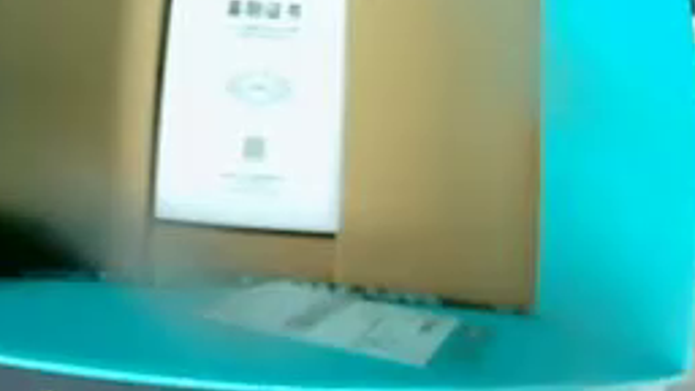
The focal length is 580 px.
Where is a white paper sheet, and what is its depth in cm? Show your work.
Position in the image: (256, 96)
Opposite edges: (161, 94), (342, 104)
Size in the image = sqrt((342 - 161)^2 + (104 - 94)^2) = 181 px
Real size: about 11.1 cm
Depth = focal length * real size / size in the image = 580 * 11.1 / 181 = 35.6 cm
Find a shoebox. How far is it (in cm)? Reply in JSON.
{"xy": [229, 340], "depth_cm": 23.5}
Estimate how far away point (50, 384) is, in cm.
34.9
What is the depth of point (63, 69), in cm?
34.1
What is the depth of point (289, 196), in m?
0.346
